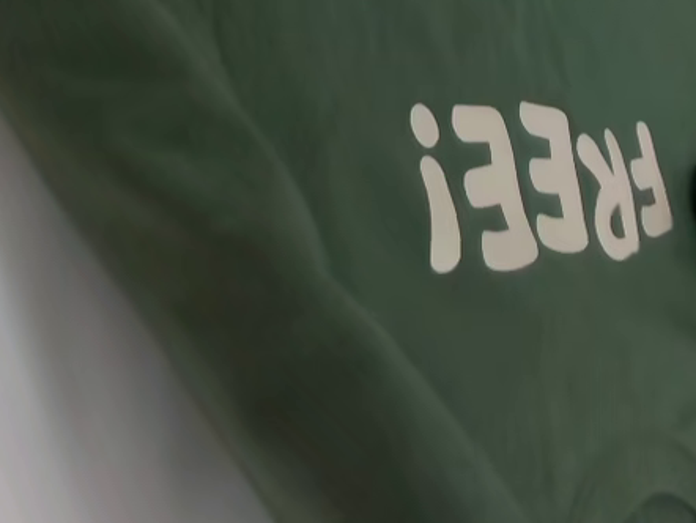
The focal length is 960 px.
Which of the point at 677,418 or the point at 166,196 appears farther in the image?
the point at 677,418

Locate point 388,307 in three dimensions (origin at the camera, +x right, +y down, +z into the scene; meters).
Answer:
(0.010, 0.012, 0.248)

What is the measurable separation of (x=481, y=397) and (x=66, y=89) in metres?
0.144

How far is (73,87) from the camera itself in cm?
18.4

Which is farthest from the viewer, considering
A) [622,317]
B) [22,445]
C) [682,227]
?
[682,227]

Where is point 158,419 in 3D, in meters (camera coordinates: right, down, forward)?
(-0.038, 0.032, 0.193)

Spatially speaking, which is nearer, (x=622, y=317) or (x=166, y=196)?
(x=166, y=196)

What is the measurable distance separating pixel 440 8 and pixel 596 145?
0.095m

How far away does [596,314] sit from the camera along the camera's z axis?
0.331 m

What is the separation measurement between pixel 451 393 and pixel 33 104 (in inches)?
5.27

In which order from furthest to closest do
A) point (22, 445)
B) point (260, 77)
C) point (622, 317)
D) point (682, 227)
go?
1. point (682, 227)
2. point (622, 317)
3. point (260, 77)
4. point (22, 445)

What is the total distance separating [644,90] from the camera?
1.301 feet

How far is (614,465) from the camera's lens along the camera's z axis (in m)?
0.321

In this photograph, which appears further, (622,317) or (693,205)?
(693,205)

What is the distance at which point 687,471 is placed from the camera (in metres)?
0.361

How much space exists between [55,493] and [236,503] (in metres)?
0.041

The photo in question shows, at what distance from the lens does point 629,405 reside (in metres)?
0.336

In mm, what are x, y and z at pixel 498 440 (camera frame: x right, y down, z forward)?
(43, 51, 273)

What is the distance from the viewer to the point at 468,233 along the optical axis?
28.1 cm

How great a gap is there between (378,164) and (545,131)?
9.6 cm

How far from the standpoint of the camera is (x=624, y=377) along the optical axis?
0.337 metres

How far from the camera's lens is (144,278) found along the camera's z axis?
19.3cm
